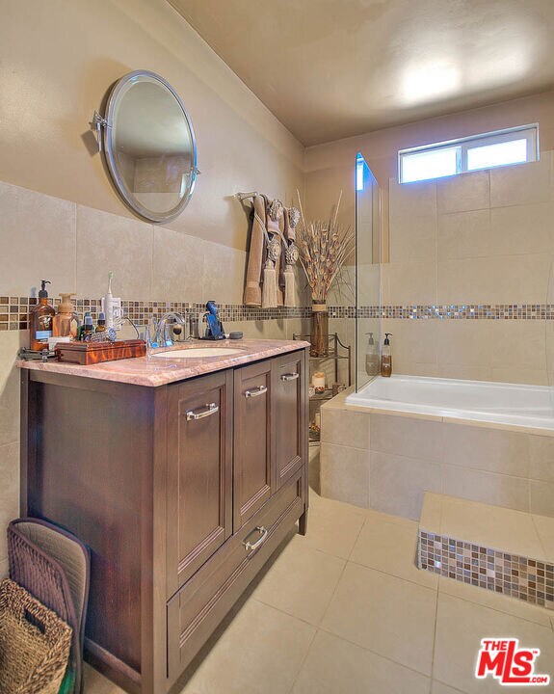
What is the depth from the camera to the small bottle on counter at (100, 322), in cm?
124.4
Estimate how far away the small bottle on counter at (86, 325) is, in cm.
113.1
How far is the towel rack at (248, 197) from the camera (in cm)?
213.3
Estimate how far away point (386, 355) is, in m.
2.78
